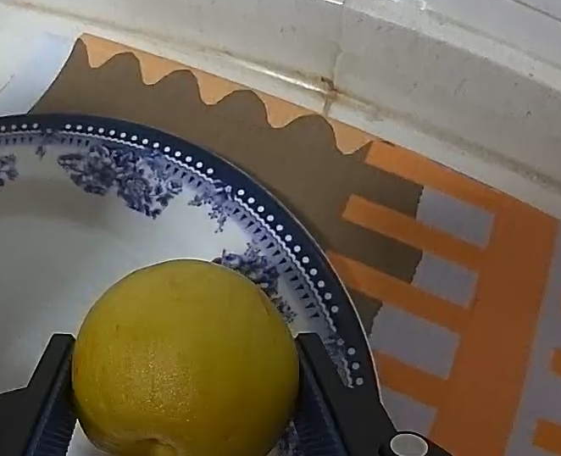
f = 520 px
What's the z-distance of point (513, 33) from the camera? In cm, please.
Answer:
17.4 centimetres
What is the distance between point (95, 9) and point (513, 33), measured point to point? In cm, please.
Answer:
18.9 centimetres
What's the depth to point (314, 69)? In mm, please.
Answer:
210 millimetres
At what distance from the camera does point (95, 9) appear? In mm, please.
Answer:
227 millimetres
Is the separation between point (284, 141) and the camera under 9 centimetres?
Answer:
No
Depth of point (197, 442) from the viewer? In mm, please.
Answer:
93 millimetres
